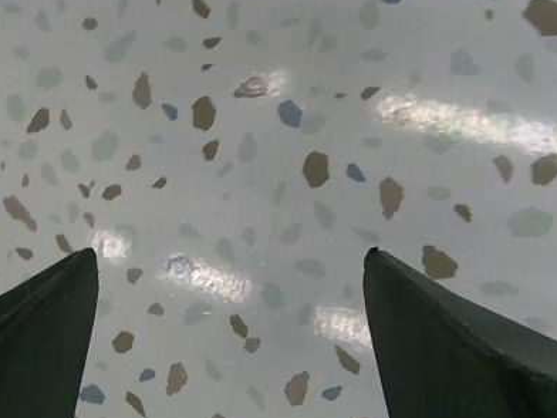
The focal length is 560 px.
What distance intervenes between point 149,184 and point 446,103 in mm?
168

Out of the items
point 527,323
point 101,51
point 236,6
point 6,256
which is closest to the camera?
point 527,323

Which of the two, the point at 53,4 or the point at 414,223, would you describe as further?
the point at 53,4

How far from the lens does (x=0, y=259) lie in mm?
351

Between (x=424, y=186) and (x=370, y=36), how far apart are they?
0.08 meters

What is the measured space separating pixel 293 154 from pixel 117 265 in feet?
0.41

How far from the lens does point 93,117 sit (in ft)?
1.08

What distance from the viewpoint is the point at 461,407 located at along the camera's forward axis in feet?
0.29

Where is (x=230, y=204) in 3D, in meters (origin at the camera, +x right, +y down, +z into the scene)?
(-0.027, -0.003, 0.311)

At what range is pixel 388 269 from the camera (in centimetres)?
13.0

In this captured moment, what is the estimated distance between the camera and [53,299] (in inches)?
4.33

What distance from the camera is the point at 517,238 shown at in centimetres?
27.8

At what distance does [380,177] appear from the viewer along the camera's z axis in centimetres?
29.1

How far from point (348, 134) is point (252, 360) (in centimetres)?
13.5

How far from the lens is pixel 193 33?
1.018 ft

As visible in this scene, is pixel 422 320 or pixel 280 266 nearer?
pixel 422 320

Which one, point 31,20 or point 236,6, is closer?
point 236,6

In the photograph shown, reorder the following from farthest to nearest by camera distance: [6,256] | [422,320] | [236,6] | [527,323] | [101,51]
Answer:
[6,256], [101,51], [236,6], [527,323], [422,320]

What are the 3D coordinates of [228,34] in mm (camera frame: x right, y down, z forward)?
(-28, -96, 306)

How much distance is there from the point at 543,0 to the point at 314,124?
0.12 metres

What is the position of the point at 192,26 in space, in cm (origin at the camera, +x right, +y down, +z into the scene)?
(-4.9, -10.3, 31.0)

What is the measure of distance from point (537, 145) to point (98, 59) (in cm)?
24.4

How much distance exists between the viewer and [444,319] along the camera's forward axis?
98mm
